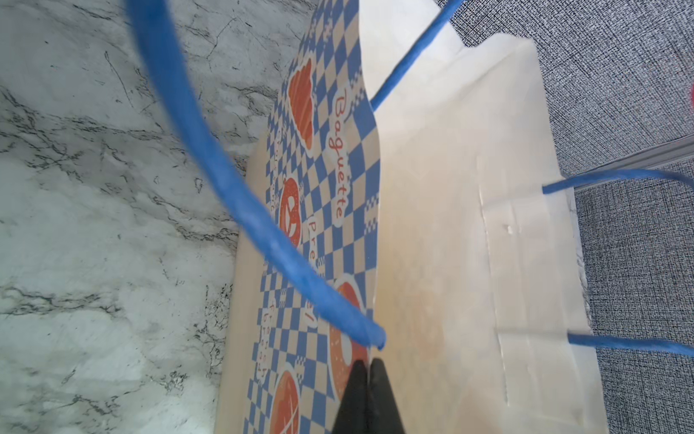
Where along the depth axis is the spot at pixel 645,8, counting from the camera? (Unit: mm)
Depth: 440 millimetres.
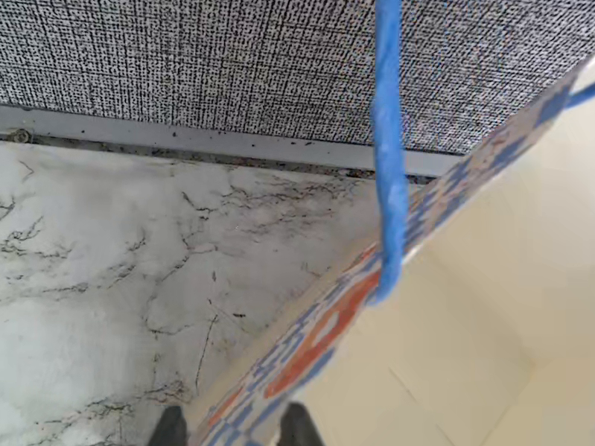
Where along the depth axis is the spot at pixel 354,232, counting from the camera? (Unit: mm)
Depth: 410 millimetres.
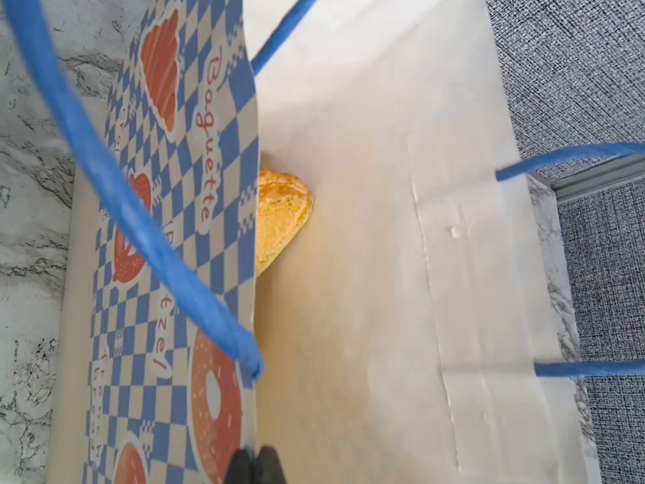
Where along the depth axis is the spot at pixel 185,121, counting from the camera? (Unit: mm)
Depth: 122 millimetres.
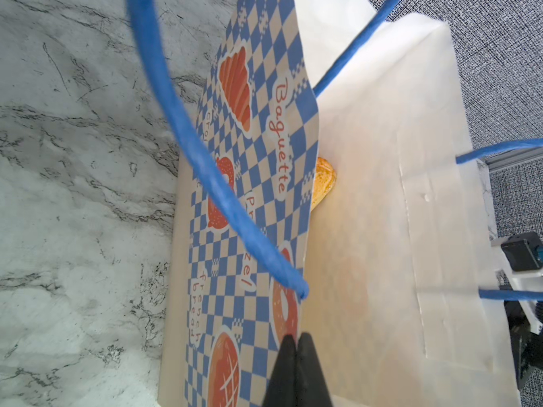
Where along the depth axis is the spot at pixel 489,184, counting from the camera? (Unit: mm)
Depth: 740 millimetres.
